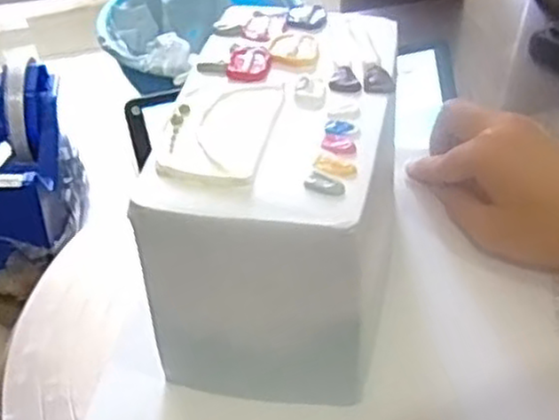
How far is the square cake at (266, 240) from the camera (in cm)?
31.7
